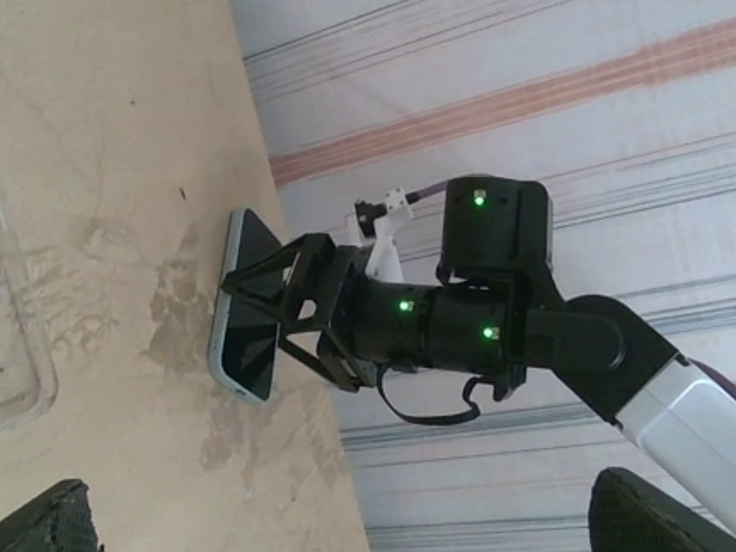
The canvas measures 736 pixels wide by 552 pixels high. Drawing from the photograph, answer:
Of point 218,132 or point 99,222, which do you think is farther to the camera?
point 218,132

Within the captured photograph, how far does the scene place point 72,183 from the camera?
369 millimetres

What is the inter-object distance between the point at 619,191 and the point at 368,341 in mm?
296

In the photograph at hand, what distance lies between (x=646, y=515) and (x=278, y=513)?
468mm

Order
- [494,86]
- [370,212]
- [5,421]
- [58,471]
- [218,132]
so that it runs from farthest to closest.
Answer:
[494,86] > [218,132] > [370,212] > [58,471] > [5,421]

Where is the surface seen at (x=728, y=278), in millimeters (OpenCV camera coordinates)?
(313, 2, 592)

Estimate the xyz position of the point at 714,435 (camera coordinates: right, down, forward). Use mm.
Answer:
(187, 86, 367)

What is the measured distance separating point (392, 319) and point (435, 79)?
28.7cm

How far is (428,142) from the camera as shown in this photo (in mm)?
641

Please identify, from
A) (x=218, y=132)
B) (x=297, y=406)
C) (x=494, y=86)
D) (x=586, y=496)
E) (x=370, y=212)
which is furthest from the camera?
(x=586, y=496)

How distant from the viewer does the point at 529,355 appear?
40.1cm

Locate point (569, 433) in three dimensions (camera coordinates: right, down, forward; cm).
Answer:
(19.6, 15.3, 65.7)

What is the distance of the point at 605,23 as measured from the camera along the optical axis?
0.579 metres

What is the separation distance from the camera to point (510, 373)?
0.422 metres

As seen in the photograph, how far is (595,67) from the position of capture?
0.589 meters

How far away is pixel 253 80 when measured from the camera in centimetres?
67.6

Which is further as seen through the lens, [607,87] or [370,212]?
[607,87]

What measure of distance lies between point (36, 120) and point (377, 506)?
543mm

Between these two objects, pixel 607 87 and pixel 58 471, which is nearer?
pixel 58 471

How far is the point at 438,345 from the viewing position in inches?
16.88

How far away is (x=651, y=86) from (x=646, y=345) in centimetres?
29.4

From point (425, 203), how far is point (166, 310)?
1.010 ft

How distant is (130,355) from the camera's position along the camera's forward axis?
38.7 cm
